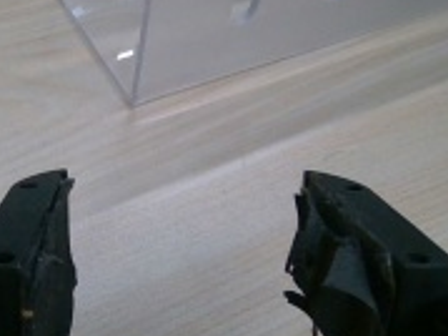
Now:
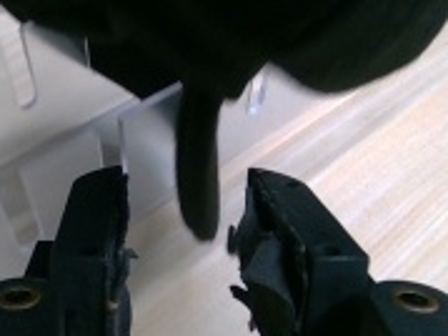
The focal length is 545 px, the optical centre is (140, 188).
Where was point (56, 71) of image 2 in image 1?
out of view
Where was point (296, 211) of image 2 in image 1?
on the gripper
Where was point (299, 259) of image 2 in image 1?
on the gripper
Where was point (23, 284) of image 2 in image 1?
on the gripper
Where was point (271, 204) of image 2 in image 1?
on the gripper
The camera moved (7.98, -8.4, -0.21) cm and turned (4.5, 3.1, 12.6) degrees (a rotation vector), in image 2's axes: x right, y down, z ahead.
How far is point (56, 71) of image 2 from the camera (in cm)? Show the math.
Same point in image 1: out of view, so can't triangulate
Estimated depth ≈ 24.0 cm
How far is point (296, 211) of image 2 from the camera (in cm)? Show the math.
Same point in image 1: it moves with the camera, so can't triangulate
Estimated depth ≈ 9.0 cm
